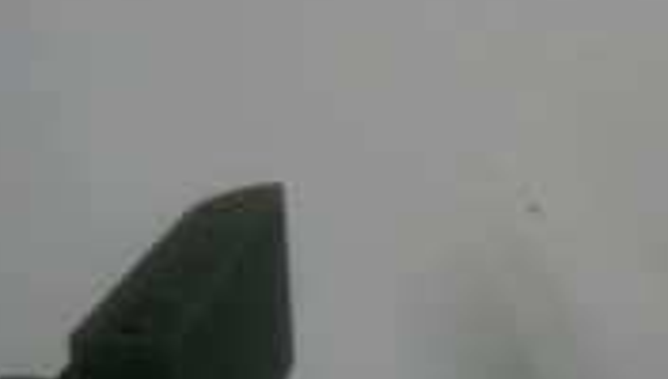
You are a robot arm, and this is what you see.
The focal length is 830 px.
<question>How much deeper does the spot at x=476, y=32 sit in the image than the spot at x=559, y=210 in centimeters?</question>
<answer>Close to 2.9 centimetres.</answer>
<question>How far from the camera would you say the spot at x=24, y=259 is in centimeters?</question>
<answer>Looks like 20.1 centimetres.</answer>
<question>camera distance: the spot at x=248, y=316 less than the spot at x=635, y=236? Write 1 for yes and 0 for no.</question>
<answer>1</answer>
